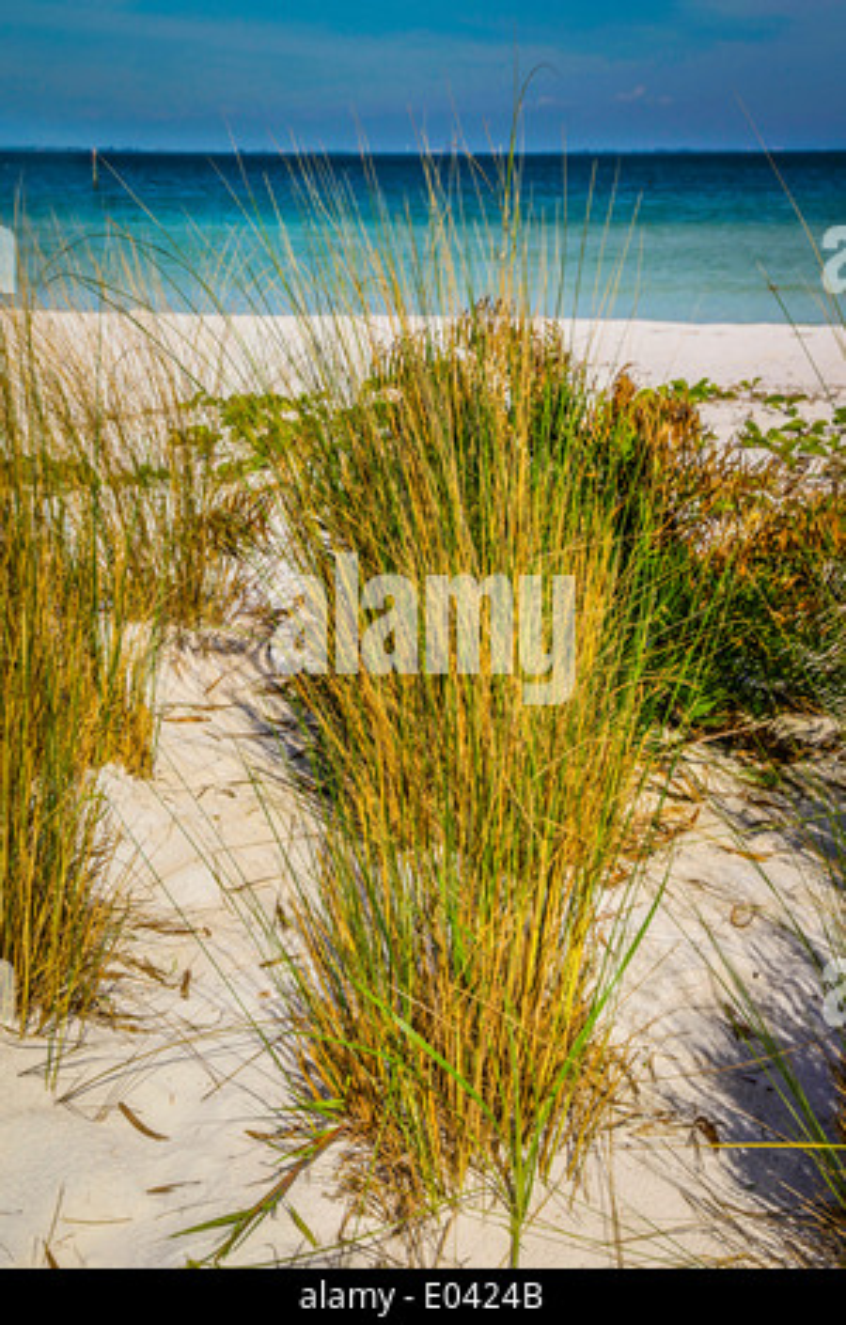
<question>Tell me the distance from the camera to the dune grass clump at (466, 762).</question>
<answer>Roughly 1163mm.</answer>
